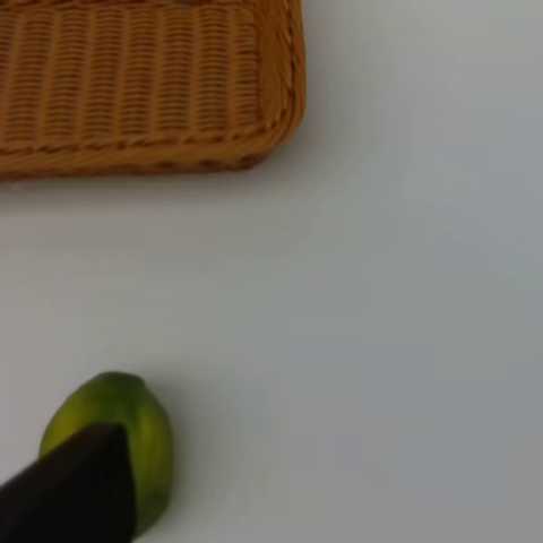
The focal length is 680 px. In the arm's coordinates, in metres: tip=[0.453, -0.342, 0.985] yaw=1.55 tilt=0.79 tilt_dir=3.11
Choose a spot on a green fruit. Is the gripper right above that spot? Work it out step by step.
Green fruit: at (114, 396)
Where the gripper would land: (363, 527)
Error right in the picture ≈ -0.121 m
Error up in the picture ≈ 0.058 m
Picture right, in the arm's axes = (cos(yaw), sin(yaw)) = (cos(1.55), sin(1.55)) = (0.021, 1.000)
Picture up, in the arm's axes = (-sin(yaw), cos(yaw)) = (-1.000, 0.021)
Move = error right × picture right + error up × picture up = -0.121 × (0.021, 1.000) + 0.058 × (-1.000, 0.021) = (-0.061, -0.120) m
New position = tip + move = (0.453, -0.342) + (-0.061, -0.120) = (0.392, -0.462) m
Distance to move = √((-0.061)² + (-0.120)²) = 0.135 m
Lined up (within 0.02 m)? 0.135 ≥ 0.02, so no
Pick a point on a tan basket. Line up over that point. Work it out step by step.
Tan basket: at (117, 85)
Where the gripper would land: (363, 527)
Error right in the picture ≈ -0.163 m
Error up in the picture ≈ 0.279 m
Picture right, in the arm's axes = (cos(yaw), sin(yaw)) = (cos(1.55), sin(1.55)) = (0.021, 1.000)
Picture up, in the arm's axes = (-sin(yaw), cos(yaw)) = (-1.000, 0.021)
Move = error right × picture right + error up × picture up = -0.163 × (0.021, 1.000) + 0.279 × (-1.000, 0.021) = (-0.282, -0.157) m
New position = tip + move = (0.453, -0.342) + (-0.282, -0.157) = (0.171, -0.499) m
Distance to move = √((-0.282)² + (-0.157)²) = 0.323 m
Lined up before the move (within 0.02 m)? 0.323 ≥ 0.02, so no
